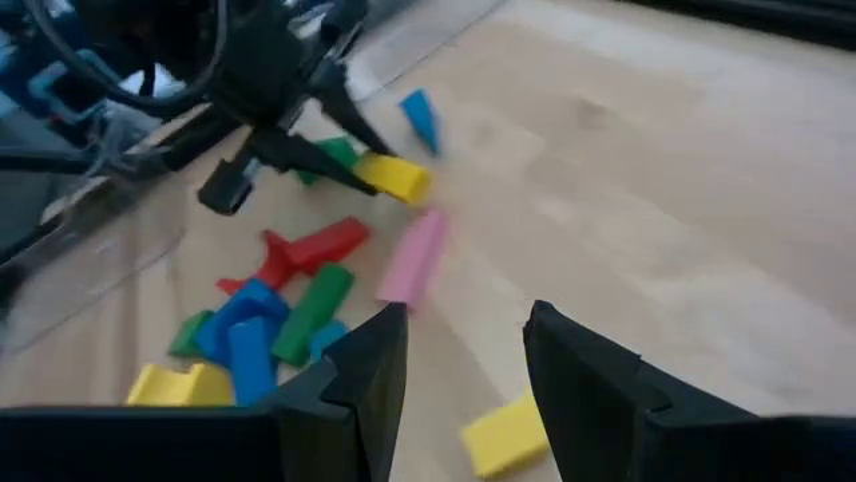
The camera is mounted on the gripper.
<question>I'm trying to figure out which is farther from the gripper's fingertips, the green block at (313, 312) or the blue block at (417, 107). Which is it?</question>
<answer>The blue block</answer>
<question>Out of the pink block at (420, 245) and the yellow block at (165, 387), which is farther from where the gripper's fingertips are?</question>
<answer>The yellow block</answer>
